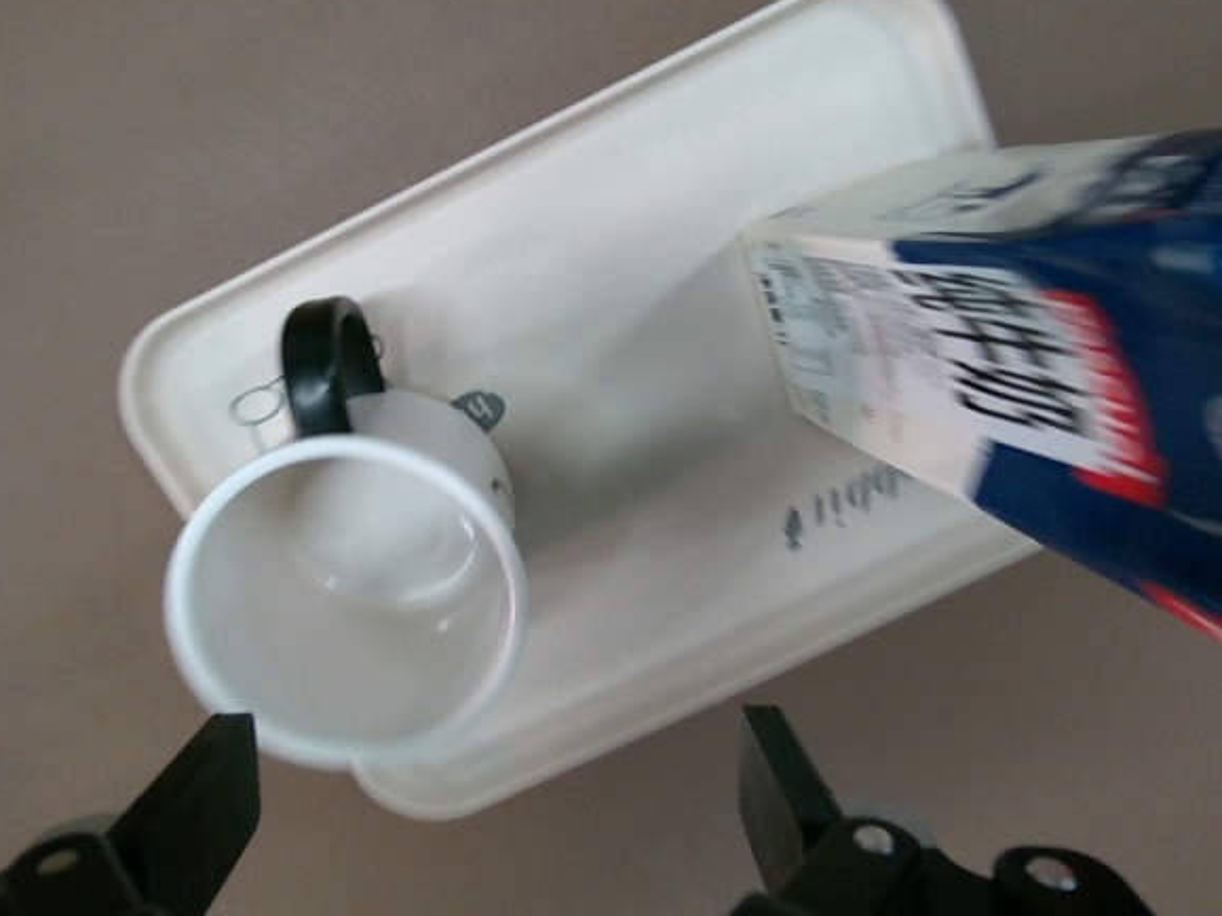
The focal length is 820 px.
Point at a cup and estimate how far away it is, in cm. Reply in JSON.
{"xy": [345, 589], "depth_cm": 30.2}
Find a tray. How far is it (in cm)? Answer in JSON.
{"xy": [710, 541], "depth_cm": 31.5}
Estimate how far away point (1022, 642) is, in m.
0.334
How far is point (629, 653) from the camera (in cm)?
32.4
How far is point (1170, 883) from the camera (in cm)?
36.7
